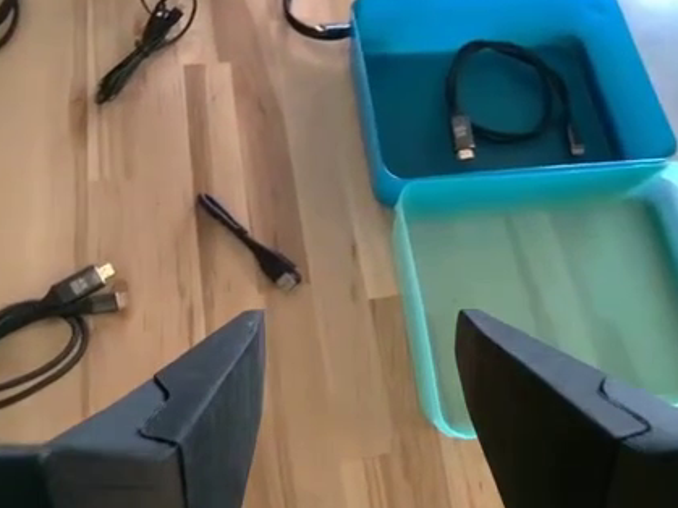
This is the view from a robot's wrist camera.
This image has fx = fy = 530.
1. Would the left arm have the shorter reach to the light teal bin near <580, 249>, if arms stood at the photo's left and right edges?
no
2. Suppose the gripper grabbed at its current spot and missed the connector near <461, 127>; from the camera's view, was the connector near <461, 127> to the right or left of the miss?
right
